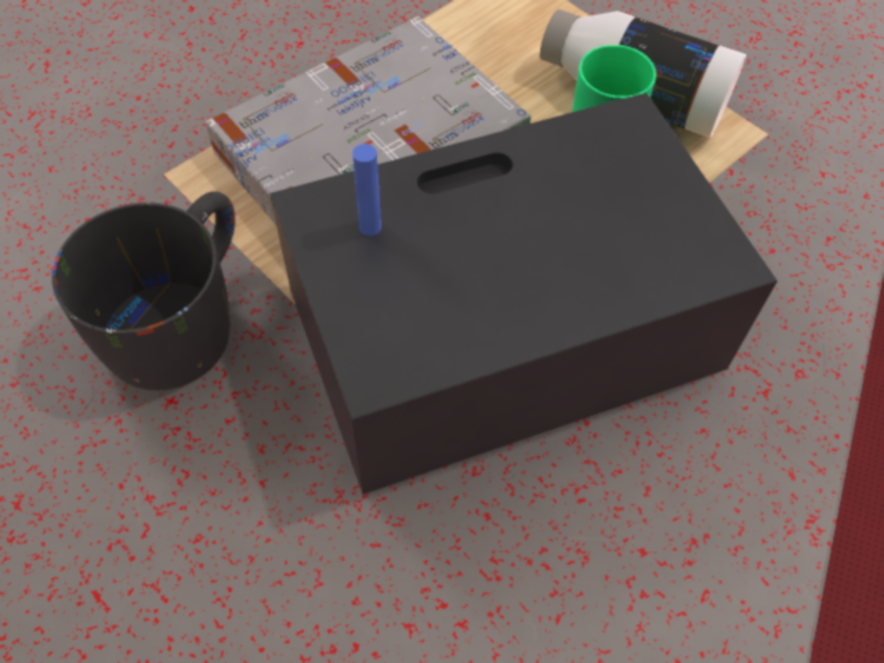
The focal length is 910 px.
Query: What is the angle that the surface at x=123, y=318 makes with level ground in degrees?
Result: 0
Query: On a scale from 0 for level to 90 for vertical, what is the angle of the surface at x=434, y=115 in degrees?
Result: 0
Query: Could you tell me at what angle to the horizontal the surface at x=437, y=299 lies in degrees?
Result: 0
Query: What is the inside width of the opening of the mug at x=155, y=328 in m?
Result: 0.068
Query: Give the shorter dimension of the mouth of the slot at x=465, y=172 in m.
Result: 0.014
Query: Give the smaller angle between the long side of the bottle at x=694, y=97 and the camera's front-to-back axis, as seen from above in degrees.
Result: 64
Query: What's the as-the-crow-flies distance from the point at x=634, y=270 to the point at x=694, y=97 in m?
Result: 0.161
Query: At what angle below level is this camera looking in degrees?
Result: 58
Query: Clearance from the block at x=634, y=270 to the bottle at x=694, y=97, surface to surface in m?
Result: 0.050
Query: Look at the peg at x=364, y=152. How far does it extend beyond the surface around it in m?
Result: 0.046
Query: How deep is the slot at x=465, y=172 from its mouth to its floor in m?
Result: 0.007
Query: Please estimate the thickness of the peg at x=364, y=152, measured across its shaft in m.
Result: 0.009
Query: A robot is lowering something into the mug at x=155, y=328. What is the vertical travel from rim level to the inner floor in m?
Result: 0.057
